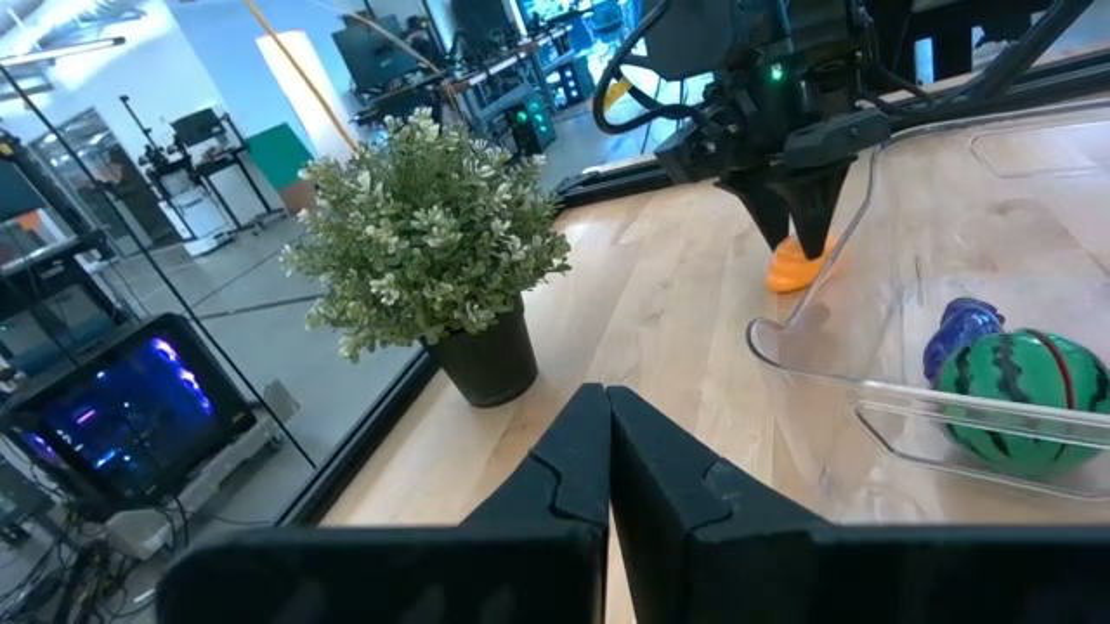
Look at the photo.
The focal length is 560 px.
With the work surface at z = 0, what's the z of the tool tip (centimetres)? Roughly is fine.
18 centimetres
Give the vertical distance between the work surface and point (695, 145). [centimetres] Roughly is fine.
14 centimetres
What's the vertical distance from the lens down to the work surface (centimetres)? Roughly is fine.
25 centimetres
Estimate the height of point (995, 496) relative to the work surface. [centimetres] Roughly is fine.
0 centimetres
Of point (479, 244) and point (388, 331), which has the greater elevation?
point (479, 244)
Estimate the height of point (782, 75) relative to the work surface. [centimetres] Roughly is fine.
16 centimetres
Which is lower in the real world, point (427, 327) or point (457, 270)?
point (427, 327)
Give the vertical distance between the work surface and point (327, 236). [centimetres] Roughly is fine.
18 centimetres
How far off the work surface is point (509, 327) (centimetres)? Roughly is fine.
6 centimetres
